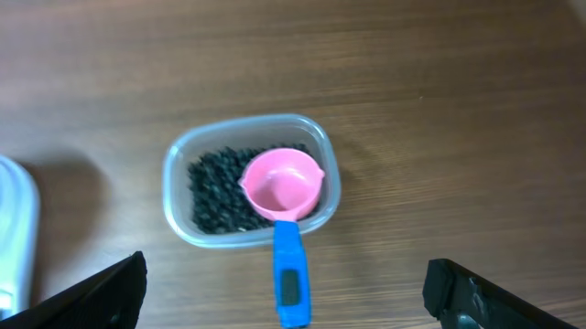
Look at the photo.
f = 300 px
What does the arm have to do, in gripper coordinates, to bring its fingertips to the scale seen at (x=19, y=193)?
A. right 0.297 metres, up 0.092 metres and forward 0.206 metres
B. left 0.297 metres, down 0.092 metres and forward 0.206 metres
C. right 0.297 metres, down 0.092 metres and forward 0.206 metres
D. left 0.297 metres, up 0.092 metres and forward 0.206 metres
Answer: B. left 0.297 metres, down 0.092 metres and forward 0.206 metres
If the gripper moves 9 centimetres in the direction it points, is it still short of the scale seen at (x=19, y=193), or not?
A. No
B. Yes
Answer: B. Yes
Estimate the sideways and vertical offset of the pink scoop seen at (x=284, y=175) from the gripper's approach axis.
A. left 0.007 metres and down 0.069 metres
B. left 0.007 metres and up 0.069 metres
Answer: A. left 0.007 metres and down 0.069 metres
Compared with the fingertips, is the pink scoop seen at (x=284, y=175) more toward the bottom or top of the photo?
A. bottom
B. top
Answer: B. top
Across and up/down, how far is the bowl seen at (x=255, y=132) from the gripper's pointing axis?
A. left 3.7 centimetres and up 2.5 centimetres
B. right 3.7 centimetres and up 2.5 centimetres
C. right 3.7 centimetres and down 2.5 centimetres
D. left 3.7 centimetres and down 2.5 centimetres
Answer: D. left 3.7 centimetres and down 2.5 centimetres
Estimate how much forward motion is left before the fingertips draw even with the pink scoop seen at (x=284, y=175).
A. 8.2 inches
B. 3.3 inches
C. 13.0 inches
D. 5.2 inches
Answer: A. 8.2 inches
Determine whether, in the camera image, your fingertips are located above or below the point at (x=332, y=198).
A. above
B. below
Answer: B. below
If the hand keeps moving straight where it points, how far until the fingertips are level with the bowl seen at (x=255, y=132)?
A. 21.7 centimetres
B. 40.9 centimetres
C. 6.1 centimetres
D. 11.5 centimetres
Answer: A. 21.7 centimetres
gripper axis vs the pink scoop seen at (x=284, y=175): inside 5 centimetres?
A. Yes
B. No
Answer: B. No
